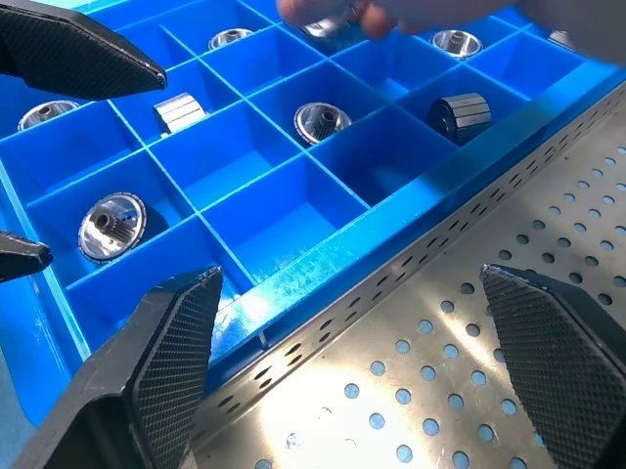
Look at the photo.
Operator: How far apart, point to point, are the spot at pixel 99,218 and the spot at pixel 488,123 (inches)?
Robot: Around 7.8 inches.
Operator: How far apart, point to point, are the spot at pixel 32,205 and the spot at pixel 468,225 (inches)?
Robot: Around 8.0 inches.
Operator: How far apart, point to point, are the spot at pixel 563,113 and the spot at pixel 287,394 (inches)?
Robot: Around 7.0 inches.
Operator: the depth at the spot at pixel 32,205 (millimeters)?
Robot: Around 166 millimeters.
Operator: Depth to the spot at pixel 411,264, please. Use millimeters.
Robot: Around 177 millimeters.
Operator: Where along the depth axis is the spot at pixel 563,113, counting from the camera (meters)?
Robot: Around 0.177 meters.
